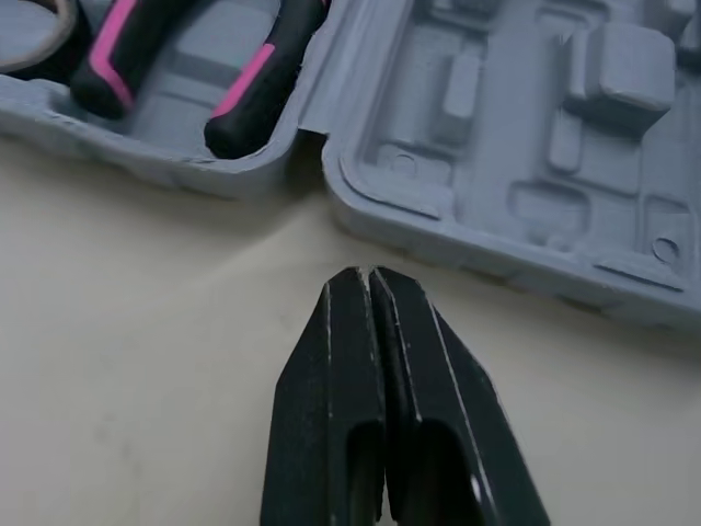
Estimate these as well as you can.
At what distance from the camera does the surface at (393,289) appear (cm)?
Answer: It's 7.7 cm away.
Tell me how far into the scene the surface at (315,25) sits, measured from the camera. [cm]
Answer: That's 12.5 cm.
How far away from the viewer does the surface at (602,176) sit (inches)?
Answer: 4.6 in or so.
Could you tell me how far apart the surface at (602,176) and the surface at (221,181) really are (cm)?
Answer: Approximately 10.2 cm.
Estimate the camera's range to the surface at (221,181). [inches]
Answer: I'd estimate 4.3 in.
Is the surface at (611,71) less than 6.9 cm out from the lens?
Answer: no
